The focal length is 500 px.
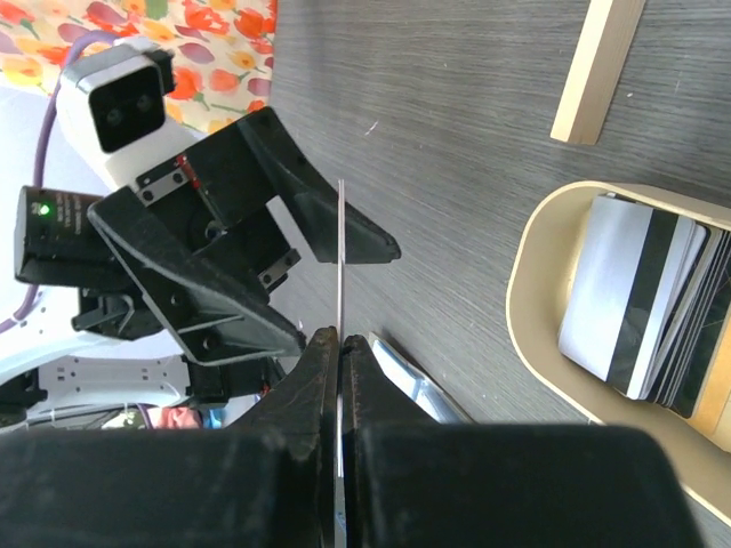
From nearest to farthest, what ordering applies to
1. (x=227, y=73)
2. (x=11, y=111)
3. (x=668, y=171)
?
1. (x=668, y=171)
2. (x=227, y=73)
3. (x=11, y=111)

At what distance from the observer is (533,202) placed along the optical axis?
0.303 m

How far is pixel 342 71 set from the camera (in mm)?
510

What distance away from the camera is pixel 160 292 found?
0.804 feet

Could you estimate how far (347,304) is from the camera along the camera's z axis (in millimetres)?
530

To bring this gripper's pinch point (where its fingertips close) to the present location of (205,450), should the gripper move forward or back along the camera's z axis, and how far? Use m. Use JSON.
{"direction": "back", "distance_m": 0.116}

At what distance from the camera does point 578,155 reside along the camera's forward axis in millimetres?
274

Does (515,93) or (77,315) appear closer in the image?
(515,93)

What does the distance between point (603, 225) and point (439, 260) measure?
6.30 inches

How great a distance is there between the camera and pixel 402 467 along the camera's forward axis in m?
0.033

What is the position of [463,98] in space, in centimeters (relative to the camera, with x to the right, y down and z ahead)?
(6.9, -12.4, 35.3)

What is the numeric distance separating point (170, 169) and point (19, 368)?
28.9cm

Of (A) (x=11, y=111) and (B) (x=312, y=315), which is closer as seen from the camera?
(B) (x=312, y=315)

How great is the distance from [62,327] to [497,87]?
1.209 ft

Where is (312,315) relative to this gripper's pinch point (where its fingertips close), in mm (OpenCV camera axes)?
(-60, 32, 470)

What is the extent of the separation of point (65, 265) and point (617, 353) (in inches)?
12.34

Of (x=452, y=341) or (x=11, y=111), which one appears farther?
(x=11, y=111)

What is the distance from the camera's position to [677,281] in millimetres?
208

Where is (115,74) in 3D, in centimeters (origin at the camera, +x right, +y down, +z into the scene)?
(-12.0, -9.6, 23.3)

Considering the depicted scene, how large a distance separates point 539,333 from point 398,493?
0.257 m

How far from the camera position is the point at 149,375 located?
638 mm

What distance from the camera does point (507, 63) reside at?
0.314 metres

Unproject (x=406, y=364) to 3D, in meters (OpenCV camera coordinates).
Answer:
(0.034, 0.078, 0.422)

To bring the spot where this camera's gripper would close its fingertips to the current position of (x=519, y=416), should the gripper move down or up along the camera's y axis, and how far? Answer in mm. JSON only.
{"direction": "down", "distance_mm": 73}

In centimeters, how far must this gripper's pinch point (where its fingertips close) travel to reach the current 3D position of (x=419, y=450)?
11.6

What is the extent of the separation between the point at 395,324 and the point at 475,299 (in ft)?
0.365

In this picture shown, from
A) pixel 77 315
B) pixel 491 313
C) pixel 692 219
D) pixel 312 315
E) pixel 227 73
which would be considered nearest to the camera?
pixel 692 219
